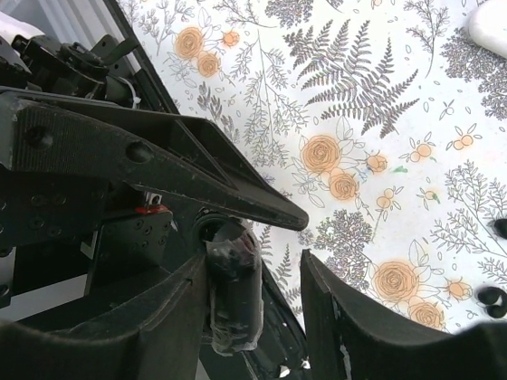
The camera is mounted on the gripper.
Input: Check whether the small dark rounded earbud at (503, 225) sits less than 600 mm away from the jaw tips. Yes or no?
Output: yes
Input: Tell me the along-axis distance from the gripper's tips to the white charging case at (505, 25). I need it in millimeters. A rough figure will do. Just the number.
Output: 228
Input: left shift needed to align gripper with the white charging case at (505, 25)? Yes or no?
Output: no
